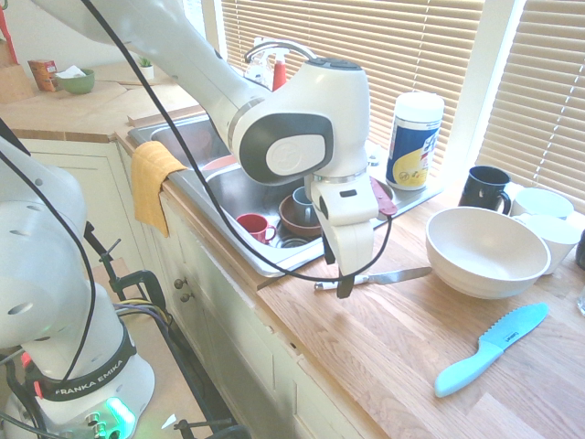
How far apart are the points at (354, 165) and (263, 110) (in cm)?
13.6
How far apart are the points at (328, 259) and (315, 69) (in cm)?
33.9
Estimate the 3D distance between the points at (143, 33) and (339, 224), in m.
0.289
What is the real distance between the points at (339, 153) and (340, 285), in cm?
21.0
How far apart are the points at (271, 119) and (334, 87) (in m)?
0.081
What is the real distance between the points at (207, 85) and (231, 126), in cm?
6.7
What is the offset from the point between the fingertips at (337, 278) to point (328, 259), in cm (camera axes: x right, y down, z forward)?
-1.3, -2.9, 2.7
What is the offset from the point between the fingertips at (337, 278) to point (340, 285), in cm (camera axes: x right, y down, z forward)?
-0.4, 0.0, -6.5
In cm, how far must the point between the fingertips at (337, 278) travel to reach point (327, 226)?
12.4
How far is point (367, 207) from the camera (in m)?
0.439
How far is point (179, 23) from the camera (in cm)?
38.1
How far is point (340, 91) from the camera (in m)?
0.399
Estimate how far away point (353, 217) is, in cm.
43.7
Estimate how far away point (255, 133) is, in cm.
38.1
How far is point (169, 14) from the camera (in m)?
0.348
